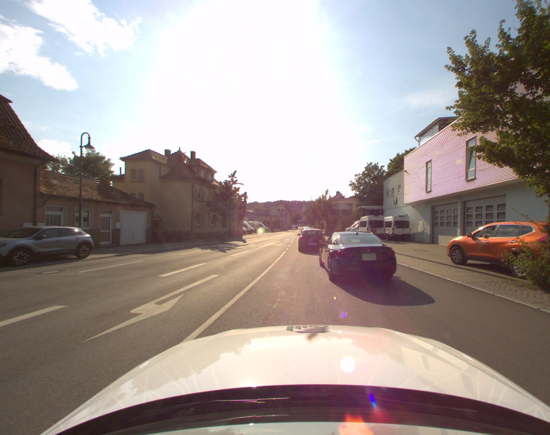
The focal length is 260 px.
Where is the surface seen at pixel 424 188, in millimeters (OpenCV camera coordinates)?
(13680, -2638, 22387)

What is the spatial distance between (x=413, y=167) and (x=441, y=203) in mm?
5617

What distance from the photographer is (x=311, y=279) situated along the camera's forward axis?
7.36 meters

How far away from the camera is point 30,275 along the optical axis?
922cm

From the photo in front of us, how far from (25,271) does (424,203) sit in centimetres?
2788

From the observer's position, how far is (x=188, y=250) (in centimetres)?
1858

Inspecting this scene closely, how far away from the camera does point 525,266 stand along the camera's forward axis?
18.5 feet

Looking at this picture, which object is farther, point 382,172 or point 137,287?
point 382,172

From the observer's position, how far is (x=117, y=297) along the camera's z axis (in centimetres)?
609

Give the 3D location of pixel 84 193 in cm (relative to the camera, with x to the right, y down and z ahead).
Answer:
(-1205, -150, 1831)

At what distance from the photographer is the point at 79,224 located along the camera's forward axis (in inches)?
742

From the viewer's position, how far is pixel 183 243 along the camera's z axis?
24.9 m

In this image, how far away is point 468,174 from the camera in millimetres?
16051

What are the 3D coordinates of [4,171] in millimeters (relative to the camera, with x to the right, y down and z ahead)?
(-12646, -2100, 13968)

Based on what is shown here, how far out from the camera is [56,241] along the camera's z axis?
12681 mm

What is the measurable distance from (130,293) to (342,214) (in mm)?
38969

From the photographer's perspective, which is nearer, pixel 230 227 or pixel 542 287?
pixel 542 287

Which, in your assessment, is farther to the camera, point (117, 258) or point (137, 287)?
point (117, 258)

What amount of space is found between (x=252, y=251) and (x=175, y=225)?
50.3 ft

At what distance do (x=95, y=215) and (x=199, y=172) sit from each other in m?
15.0

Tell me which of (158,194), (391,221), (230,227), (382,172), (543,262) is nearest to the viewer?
(543,262)

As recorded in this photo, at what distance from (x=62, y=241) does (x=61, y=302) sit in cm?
882

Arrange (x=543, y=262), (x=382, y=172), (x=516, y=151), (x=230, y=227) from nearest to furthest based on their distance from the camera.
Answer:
(x=543, y=262), (x=516, y=151), (x=230, y=227), (x=382, y=172)
